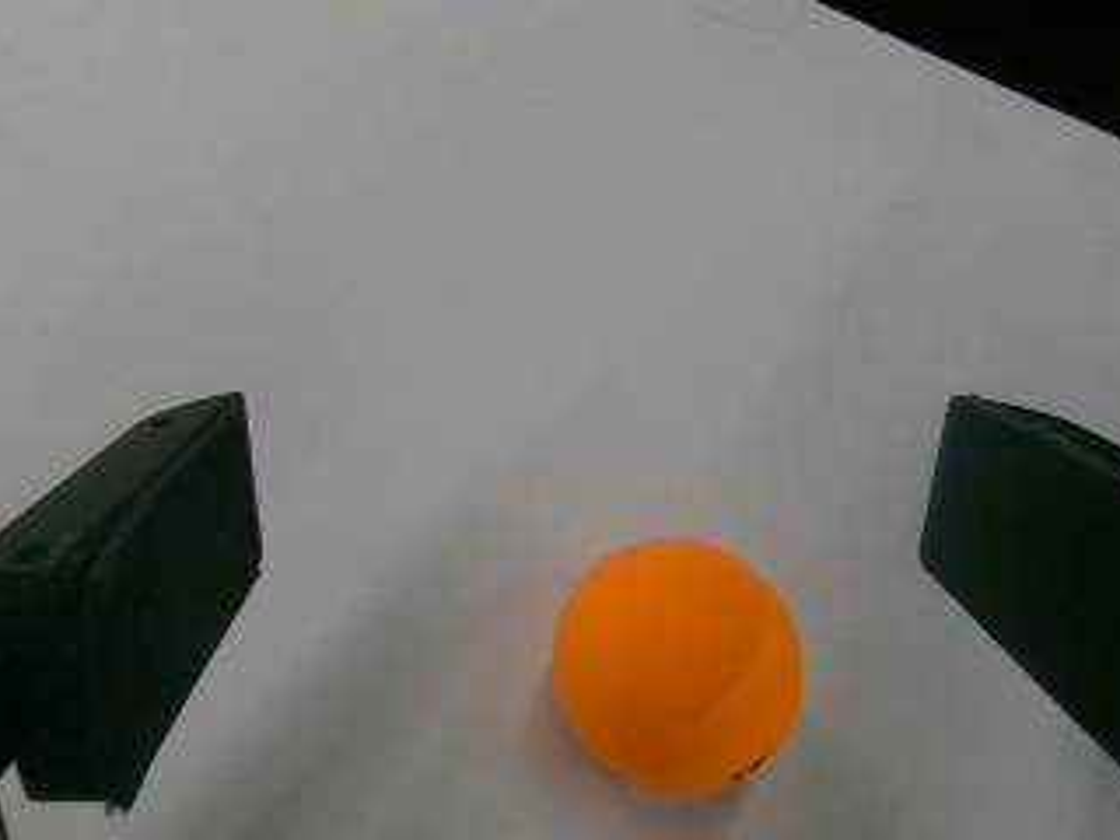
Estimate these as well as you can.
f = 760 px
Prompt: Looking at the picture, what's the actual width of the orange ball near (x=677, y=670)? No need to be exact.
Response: About 0.04 meters

